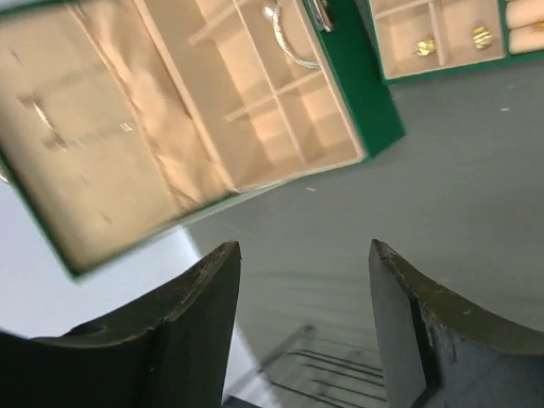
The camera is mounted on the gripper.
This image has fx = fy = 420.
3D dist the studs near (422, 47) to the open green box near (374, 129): 6.7 cm
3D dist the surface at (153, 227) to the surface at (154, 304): 33.2 cm
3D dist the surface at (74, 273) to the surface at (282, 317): 31.5 cm
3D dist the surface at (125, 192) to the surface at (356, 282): 26.0 cm
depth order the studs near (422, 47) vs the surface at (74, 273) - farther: the surface at (74, 273)
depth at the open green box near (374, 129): 31.0 cm
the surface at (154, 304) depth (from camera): 9.1 cm
